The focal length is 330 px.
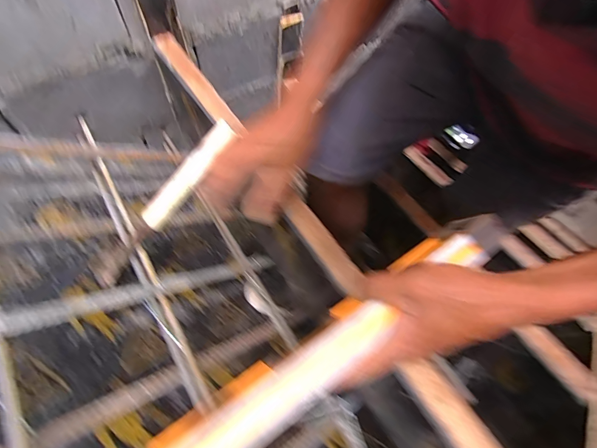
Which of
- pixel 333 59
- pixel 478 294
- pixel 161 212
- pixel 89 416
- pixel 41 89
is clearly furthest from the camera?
pixel 41 89

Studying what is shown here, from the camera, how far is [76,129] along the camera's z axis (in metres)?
0.722

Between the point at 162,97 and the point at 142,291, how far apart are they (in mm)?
495

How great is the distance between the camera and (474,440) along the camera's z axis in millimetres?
352

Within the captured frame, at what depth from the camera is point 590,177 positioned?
503mm

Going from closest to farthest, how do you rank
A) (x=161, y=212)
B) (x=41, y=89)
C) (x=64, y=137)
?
1. (x=161, y=212)
2. (x=41, y=89)
3. (x=64, y=137)

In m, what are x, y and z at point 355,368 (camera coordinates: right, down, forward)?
(0.045, 0.115, 0.271)

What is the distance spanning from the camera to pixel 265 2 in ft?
2.424

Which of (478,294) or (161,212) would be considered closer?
(478,294)

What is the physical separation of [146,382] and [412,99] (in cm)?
53.6

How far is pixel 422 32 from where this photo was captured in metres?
0.421

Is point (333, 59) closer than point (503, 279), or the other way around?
point (503, 279)

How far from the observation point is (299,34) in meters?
0.835

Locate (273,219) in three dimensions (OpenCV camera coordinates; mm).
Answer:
(-29, -5, 369)

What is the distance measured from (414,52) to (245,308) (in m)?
0.582

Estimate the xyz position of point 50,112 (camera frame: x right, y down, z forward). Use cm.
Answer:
(-50.7, -22.7, 65.1)

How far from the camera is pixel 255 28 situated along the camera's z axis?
770 mm

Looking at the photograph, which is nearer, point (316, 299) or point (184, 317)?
point (184, 317)

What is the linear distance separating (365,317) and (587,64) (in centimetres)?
23.1

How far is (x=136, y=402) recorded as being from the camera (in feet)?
1.502

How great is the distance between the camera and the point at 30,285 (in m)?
0.534

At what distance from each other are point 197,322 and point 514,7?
2.101 feet

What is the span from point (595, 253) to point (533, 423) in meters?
0.617
